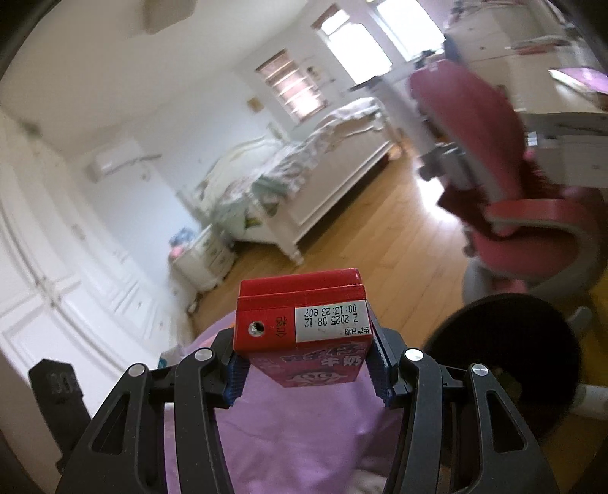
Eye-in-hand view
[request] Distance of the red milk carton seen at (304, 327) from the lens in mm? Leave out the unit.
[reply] 81
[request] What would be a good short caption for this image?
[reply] A gripper holding a red carton in a bright bedroom.
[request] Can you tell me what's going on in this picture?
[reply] A black gripper holds a small red carton above a purple cloth in a tilted view of a bedroom with a wooden floor.
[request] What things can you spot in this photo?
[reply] I can see a red carton, a black gripper, a purple cloth, a bed, a nightstand, white cabinets, a reddish-pink chair, a desk, a dark round bin and windows.
